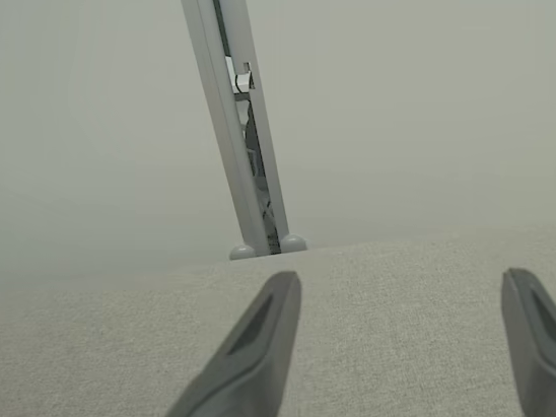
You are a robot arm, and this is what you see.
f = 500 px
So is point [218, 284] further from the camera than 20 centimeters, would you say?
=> yep
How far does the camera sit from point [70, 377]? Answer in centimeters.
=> 36.1
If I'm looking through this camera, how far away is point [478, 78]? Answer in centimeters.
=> 68.5
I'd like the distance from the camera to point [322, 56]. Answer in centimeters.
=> 69.4
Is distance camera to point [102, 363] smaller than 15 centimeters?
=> nope
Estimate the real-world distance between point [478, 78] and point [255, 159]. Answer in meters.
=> 0.345
